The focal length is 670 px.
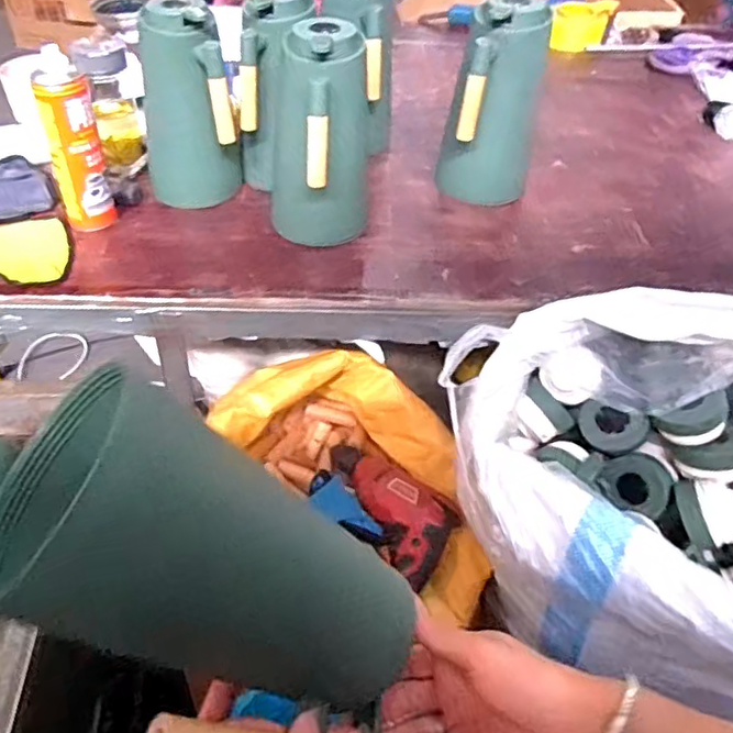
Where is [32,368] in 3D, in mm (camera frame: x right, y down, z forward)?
(-842, 5, 1609)

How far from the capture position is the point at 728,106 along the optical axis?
1208 mm

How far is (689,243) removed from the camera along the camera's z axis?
93.0 centimetres

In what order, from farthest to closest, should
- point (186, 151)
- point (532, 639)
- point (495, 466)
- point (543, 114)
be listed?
point (543, 114), point (186, 151), point (532, 639), point (495, 466)

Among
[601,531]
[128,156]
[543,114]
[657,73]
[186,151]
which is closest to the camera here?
[601,531]

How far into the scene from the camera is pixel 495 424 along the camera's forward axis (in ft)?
2.46

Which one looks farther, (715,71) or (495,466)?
(715,71)

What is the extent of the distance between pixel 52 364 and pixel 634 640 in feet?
4.77

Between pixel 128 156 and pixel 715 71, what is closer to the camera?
pixel 128 156

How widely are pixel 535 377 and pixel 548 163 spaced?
423mm

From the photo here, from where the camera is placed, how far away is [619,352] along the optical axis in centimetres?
79.3

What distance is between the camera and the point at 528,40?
2.787ft

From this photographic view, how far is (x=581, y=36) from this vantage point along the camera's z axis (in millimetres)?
1448

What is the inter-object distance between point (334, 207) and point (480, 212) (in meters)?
0.24

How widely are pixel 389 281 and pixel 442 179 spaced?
239 millimetres

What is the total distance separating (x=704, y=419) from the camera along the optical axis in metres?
0.74

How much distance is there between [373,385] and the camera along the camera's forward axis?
932 mm

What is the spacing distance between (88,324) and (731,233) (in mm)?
860

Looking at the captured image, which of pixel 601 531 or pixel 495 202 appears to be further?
pixel 495 202

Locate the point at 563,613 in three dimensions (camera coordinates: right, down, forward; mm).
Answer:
(202, 256, 717)

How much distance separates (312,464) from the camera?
97.8 centimetres

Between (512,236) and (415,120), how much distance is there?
37.4 cm

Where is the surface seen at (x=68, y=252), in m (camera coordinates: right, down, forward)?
(-0.387, -0.148, 0.830)
